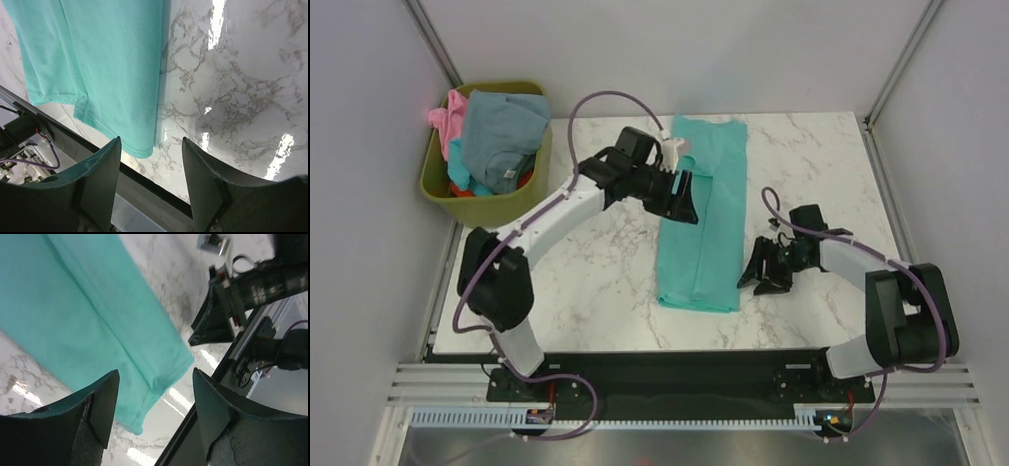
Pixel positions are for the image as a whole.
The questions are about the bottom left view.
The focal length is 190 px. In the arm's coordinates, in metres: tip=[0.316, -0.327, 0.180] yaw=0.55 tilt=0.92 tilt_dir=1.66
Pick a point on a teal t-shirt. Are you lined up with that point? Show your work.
Teal t-shirt: at (86, 316)
Spot straight below the gripper: (100, 354)
Offset right in the image ≈ -0.019 m
Offset up in the image ≈ 0.059 m
Image right, in the arm's axes = (cos(yaw), sin(yaw)) = (cos(0.55), sin(0.55)) = (0.853, 0.523)
Image up, in the arm's axes = (-sin(yaw), cos(yaw)) = (-0.523, 0.853)
Move = offset right × image right + offset up × image up = -0.019 × (0.853, 0.523) + 0.059 × (-0.523, 0.853) = (-0.047, 0.040) m
Goal = tip + move = (0.316, -0.327) + (-0.047, 0.040) = (0.269, -0.287) m
Length of the move = √((-0.047)² + 0.040²) = 0.062 m
Lined up (within 0.02 m)? 0.062 ≥ 0.02, so no
